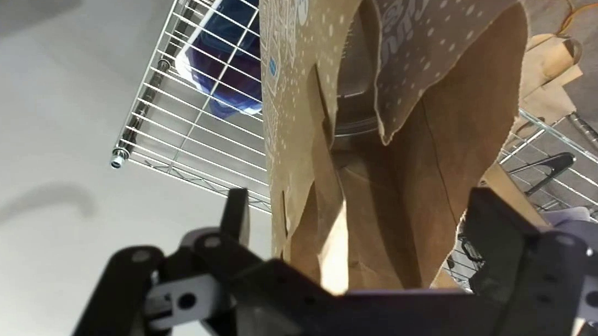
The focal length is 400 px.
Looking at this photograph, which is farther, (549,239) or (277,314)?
(549,239)

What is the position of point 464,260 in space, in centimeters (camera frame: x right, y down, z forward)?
(37.4, 20.9, 92.9)

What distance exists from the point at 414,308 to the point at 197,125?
2.797ft

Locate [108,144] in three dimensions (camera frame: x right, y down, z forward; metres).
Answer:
(-0.387, -0.047, 0.805)

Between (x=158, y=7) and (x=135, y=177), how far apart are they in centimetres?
67.8

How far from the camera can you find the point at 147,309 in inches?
3.80

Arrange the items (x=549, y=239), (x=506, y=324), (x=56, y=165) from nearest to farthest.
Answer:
(x=506, y=324) → (x=549, y=239) → (x=56, y=165)

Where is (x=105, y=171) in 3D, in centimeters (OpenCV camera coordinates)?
(-37.3, 0.7, 76.4)

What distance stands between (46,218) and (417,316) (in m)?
0.701

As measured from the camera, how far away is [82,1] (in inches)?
39.46

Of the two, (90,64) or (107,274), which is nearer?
(107,274)

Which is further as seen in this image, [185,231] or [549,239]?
[185,231]

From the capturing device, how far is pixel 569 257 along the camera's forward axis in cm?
10.9

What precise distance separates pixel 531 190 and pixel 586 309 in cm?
72.7

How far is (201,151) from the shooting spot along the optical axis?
0.892m

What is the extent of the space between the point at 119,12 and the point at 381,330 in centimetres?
121.3

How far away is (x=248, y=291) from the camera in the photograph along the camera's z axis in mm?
90

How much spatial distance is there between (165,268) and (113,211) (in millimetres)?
692

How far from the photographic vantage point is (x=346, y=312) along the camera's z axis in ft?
0.259

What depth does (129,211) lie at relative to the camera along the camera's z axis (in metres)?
0.753

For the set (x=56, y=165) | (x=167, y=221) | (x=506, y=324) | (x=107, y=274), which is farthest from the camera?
(x=167, y=221)

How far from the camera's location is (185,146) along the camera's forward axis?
86.5cm

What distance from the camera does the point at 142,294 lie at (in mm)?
92
